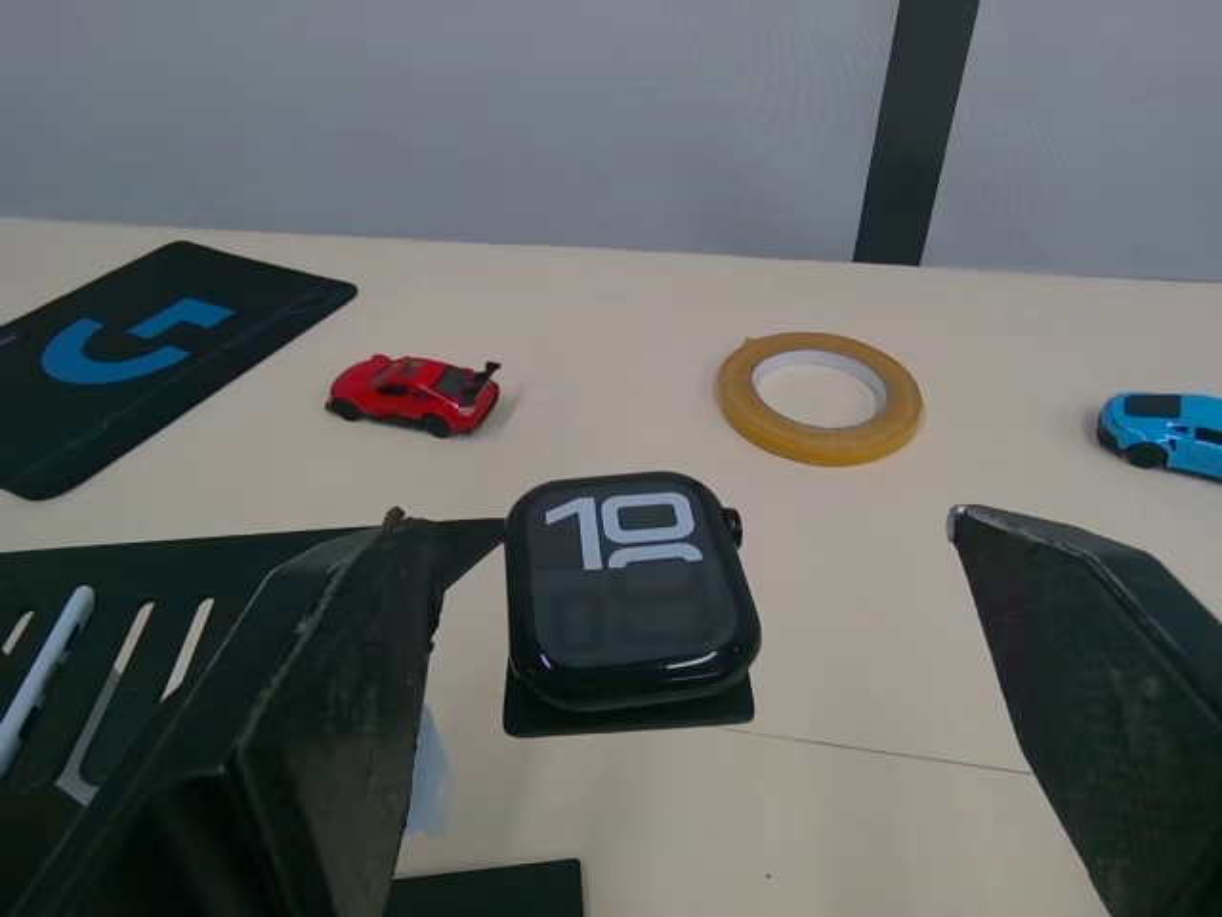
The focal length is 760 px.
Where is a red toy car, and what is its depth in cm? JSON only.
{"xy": [413, 394], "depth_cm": 42.7}
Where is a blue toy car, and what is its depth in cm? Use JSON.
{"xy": [1165, 432], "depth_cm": 37.7}
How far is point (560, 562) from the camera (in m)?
0.102
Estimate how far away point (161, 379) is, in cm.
48.7
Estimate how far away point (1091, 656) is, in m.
0.072
